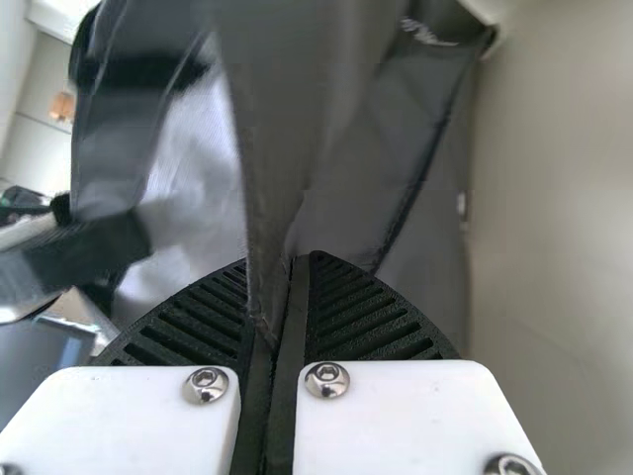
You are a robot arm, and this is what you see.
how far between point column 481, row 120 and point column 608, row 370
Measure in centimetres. Around 22.3 centimetres
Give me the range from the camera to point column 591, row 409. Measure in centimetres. Around 20.6 centimetres
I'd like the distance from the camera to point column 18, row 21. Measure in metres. Around 2.814 metres
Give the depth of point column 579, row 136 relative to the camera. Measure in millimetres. Around 266 millimetres
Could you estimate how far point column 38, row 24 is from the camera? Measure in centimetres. Around 289.9 centimetres
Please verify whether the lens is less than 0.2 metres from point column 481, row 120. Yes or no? No
